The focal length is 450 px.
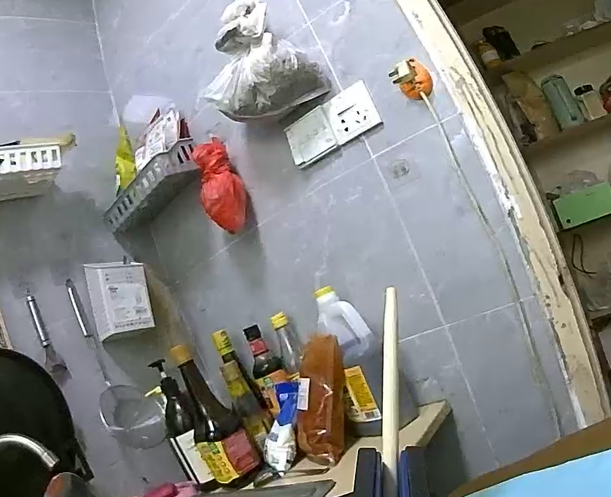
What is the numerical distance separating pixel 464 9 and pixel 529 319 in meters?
1.765

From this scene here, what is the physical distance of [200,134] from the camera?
0.932m

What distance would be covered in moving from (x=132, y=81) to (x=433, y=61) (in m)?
0.780

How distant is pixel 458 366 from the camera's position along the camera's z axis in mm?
669

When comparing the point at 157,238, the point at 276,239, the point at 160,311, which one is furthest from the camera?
the point at 157,238

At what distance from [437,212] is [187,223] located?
1.821ft

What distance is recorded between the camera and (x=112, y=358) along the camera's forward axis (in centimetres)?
84.7

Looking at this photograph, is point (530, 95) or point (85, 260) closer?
point (85, 260)

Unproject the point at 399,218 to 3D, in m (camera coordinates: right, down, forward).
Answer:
(0.148, -0.050, 0.705)

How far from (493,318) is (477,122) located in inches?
11.95

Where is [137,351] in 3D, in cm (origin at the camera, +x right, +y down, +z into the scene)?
(-36.0, 19.9, 88.5)

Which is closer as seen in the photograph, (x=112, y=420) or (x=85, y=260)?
(x=112, y=420)

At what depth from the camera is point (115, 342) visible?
85.9 centimetres

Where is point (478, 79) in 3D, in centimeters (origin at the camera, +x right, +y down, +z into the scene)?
(26.0, -28.2, 64.8)

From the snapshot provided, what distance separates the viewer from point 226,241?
916 millimetres

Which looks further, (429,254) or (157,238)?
(157,238)

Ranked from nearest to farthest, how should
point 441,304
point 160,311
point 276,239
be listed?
point 441,304, point 276,239, point 160,311

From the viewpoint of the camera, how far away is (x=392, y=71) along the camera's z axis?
661mm

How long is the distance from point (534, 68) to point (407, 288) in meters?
1.580

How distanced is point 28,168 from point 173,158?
11.72 inches

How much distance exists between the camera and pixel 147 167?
0.854m

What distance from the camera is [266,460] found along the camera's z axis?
0.708m

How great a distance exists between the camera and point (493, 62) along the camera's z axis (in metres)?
1.734
